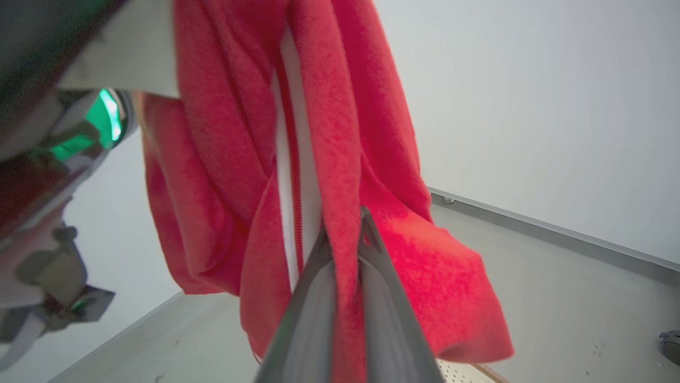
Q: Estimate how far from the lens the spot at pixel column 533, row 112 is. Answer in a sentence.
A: The camera is 576 millimeters from the spot at pixel column 533, row 112.
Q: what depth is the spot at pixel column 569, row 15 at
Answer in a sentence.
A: The spot at pixel column 569, row 15 sits about 459 millimeters away.
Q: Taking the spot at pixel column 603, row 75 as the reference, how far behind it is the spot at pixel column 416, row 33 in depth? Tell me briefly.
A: Something like 200 millimeters.
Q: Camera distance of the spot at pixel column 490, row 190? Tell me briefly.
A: Close to 739 millimeters.
